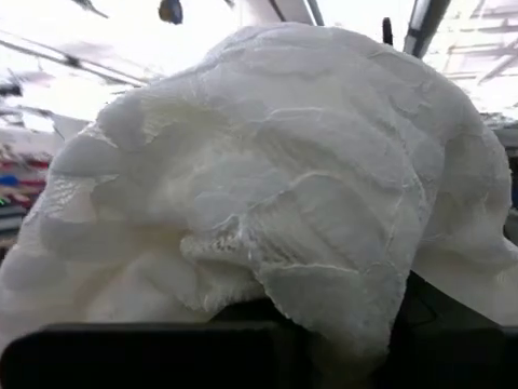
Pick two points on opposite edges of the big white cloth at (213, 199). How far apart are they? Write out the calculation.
Physical size ~ 13.4 cm
Edge pixels: (31, 214), (508, 176)
Apparent size = sqrt((508 - 31)**2 + (214 - 176)**2) = 479 px
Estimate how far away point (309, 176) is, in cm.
7.5
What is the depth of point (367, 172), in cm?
7.5
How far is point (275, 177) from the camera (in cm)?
7.6
